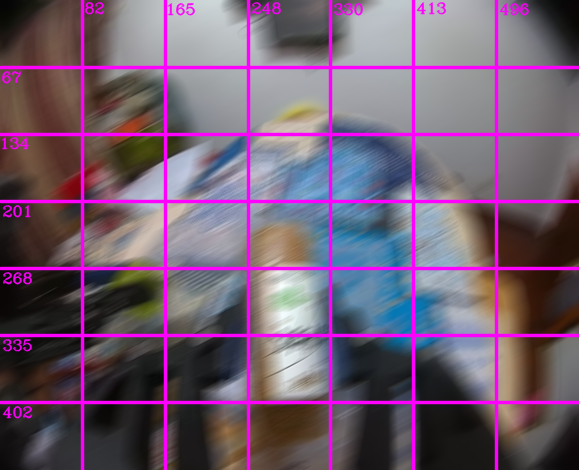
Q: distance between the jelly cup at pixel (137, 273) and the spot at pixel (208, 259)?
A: ~158 mm
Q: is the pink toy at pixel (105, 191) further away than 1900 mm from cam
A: no
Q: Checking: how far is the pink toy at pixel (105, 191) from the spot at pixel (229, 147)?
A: ~682 mm
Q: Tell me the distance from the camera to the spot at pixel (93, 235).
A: ~650 mm
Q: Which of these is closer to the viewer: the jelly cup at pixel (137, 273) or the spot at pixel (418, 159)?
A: the jelly cup at pixel (137, 273)
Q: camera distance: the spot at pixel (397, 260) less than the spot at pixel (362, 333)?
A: no
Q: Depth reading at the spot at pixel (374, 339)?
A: ~74 mm
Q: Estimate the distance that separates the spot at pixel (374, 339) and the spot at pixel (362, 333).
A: ~6 mm
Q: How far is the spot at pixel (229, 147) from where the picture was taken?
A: ~635 mm
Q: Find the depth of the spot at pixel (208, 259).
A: ~314 mm
